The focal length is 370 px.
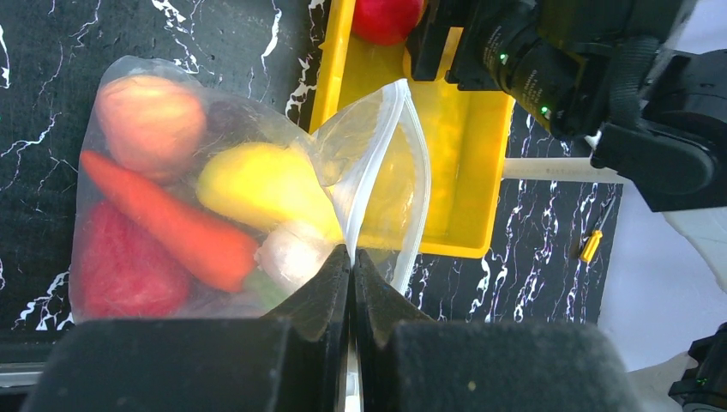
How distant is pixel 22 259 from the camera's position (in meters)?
0.27

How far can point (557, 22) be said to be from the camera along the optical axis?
0.675ft

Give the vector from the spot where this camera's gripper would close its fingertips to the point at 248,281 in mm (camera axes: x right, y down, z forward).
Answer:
(-68, 29, 90)

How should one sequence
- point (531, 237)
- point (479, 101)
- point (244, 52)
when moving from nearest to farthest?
point (244, 52) < point (479, 101) < point (531, 237)

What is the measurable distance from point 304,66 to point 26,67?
0.718ft

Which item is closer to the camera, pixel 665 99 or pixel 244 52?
pixel 665 99

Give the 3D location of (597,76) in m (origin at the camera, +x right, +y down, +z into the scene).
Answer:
(0.140, -0.077, 0.214)

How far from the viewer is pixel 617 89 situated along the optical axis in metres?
0.20

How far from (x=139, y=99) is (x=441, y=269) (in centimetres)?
39.2

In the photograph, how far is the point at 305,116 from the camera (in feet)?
1.24

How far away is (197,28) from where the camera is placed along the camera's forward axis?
0.32 m

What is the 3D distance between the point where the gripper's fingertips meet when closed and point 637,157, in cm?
17.1

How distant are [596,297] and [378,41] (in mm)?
682

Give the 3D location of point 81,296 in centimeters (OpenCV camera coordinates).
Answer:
(-19.9, 6.3, 26.5)

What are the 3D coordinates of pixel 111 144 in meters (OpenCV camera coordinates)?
(-0.175, -0.047, 0.263)

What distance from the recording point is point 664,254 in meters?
0.73

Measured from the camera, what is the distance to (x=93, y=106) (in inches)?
10.92

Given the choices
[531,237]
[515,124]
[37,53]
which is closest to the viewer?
[37,53]

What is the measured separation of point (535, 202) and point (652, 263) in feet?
1.18

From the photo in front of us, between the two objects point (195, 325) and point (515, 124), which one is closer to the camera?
point (195, 325)

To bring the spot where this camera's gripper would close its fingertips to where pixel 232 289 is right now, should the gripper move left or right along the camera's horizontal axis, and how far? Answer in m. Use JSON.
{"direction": "left", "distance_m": 0.080}

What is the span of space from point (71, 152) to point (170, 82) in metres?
0.09

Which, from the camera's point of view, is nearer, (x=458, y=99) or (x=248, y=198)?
(x=248, y=198)

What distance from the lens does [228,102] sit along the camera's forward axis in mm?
323

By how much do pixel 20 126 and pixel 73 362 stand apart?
0.33m

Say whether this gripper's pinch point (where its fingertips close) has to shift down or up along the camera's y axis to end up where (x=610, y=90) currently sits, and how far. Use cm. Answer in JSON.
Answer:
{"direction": "up", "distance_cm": 8.3}

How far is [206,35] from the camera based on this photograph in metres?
0.32
